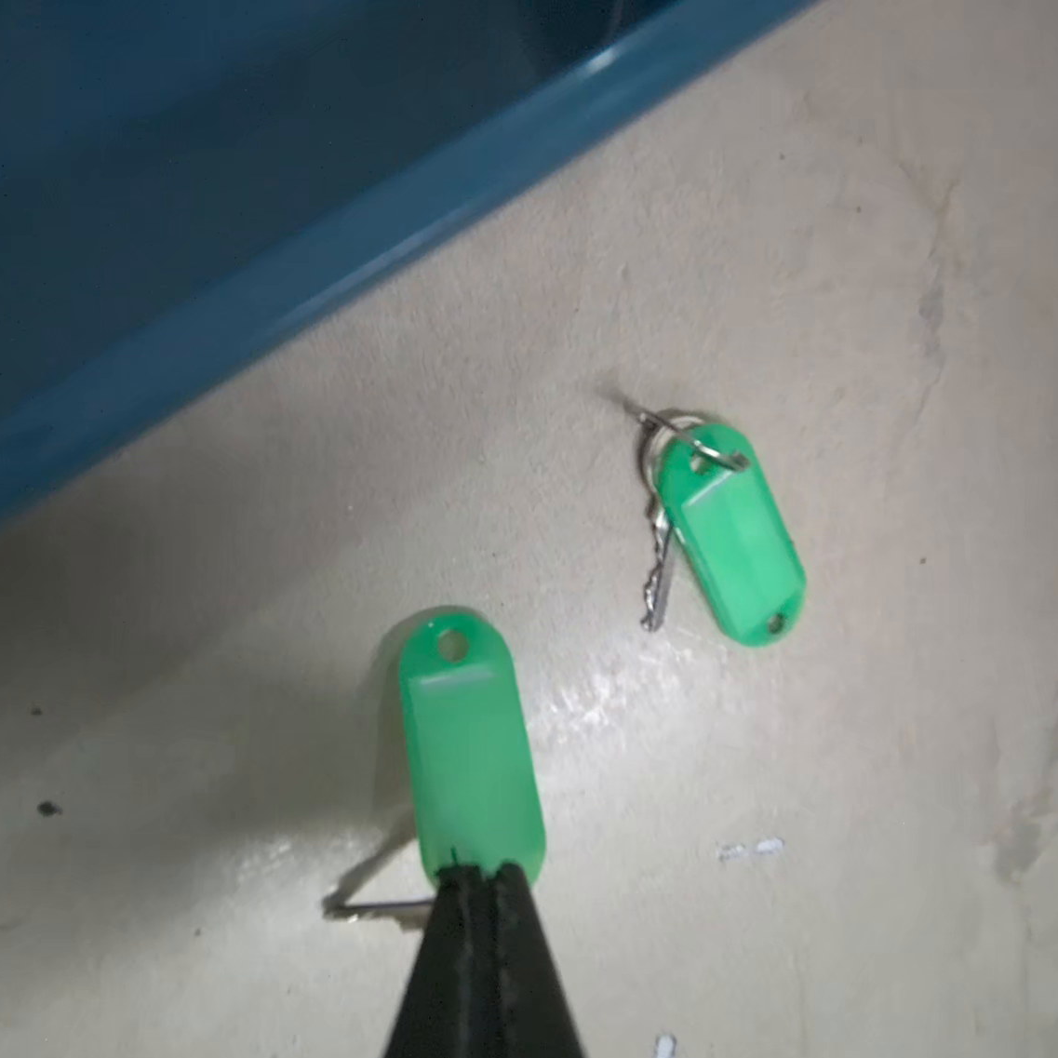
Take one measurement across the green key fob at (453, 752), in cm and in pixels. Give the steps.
True size ≈ 2.0 cm
Opposite edges: (408, 758), (527, 743)
Apparent size = √((527 - 408)² + (758 - 743)²) = 120 px
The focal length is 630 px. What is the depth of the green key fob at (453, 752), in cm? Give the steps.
Distance = focal length · true size / apparent size = 630 · 2.0 / 120 = 10.5 cm
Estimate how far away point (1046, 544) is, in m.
0.15
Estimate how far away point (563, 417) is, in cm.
12.1
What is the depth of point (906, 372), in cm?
13.7
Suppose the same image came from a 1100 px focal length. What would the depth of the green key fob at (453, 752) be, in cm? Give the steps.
Distance = focal length · true size / apparent size = 1100 · 2.0 / 120 = 18.3 cm
